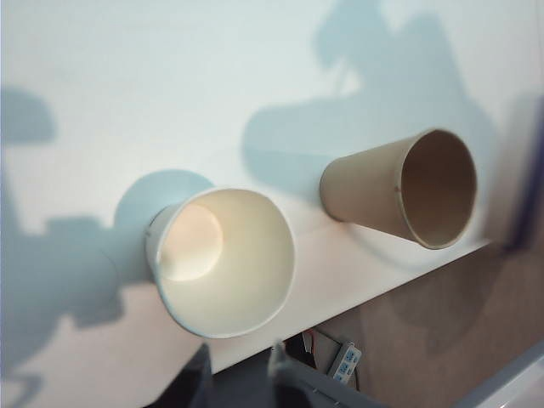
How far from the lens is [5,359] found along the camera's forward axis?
216 mm

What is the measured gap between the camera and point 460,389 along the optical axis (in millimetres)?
1637

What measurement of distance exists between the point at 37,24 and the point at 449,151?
262 millimetres

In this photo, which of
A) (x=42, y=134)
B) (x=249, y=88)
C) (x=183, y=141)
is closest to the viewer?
(x=42, y=134)

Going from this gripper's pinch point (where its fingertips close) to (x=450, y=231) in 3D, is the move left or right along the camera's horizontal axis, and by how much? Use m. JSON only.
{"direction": "right", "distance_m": 0.125}

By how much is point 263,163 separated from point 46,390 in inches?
7.80

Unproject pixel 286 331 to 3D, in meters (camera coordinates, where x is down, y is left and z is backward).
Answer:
(0.101, -0.006, -0.306)

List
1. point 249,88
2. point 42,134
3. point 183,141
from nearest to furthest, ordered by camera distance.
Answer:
point 42,134 < point 183,141 < point 249,88

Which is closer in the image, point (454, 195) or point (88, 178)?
point (88, 178)

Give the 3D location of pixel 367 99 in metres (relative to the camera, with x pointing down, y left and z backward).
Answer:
(-0.091, -0.076, -0.334)

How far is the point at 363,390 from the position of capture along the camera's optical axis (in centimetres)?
136.3

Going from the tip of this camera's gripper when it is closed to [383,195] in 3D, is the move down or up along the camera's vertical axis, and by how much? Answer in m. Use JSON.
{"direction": "up", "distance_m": 0.044}

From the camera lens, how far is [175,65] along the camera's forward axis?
0.253 meters

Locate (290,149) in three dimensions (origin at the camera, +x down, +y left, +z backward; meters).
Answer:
(-0.044, -0.008, -0.299)

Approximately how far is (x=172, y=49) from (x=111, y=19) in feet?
0.124

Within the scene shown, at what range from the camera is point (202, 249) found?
0.883ft

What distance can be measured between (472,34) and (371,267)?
26.3 centimetres

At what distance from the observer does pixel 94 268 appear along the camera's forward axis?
0.237 m

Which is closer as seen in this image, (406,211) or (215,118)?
(215,118)

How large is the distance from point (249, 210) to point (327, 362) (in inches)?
46.87

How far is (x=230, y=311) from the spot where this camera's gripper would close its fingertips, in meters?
0.113

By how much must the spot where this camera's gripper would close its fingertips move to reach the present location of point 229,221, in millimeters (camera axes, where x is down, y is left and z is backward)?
(-27, 25, -165)

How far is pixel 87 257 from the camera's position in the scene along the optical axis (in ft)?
0.768

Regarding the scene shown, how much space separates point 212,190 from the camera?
0.188 m

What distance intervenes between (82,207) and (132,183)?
0.105ft

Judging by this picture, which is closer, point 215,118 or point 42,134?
point 42,134

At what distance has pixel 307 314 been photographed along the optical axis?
31.5 cm
